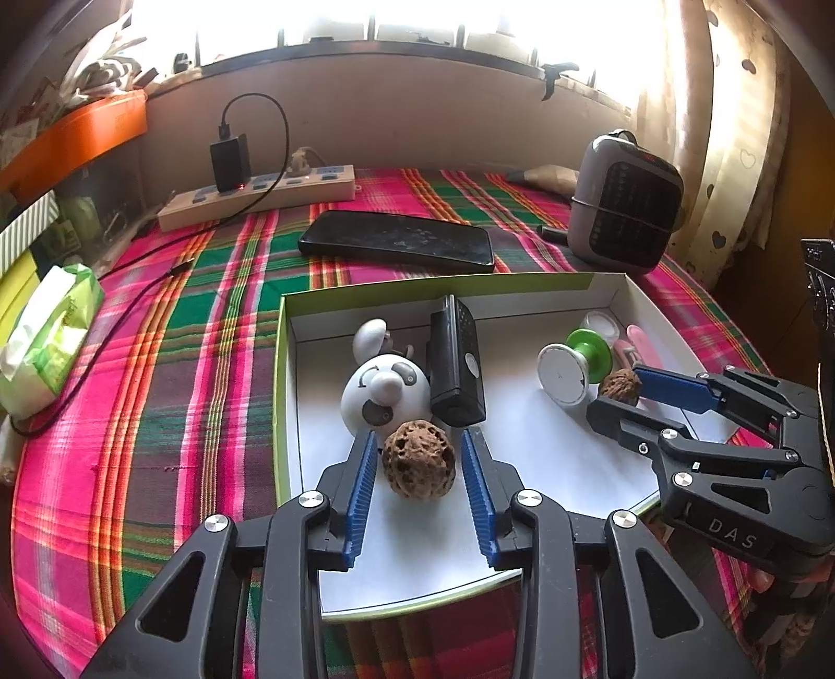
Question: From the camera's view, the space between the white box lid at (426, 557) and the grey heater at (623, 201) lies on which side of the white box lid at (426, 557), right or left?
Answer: right

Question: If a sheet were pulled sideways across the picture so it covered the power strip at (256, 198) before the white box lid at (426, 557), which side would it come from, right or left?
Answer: left

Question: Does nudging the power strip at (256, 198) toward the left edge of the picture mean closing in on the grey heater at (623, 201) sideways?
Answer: no

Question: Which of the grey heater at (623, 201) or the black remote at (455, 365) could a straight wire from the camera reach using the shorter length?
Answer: the black remote

